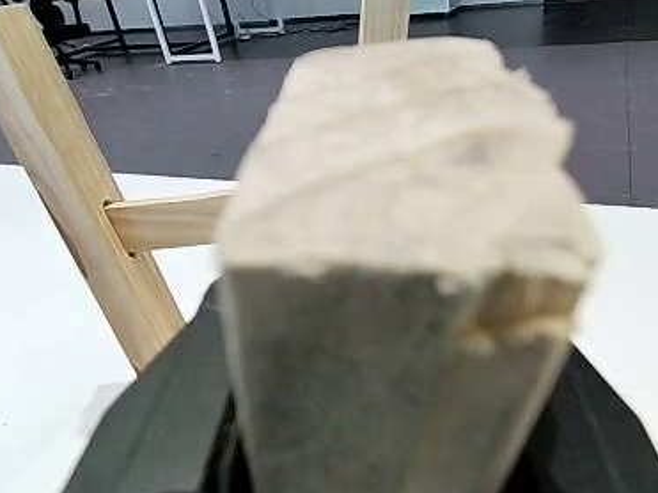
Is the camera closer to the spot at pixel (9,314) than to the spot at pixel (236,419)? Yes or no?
No.

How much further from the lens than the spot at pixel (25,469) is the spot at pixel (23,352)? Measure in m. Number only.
0.079

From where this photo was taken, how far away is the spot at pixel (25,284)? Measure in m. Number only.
0.447

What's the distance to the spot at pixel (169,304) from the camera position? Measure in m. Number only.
0.250

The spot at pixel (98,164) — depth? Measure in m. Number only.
0.221

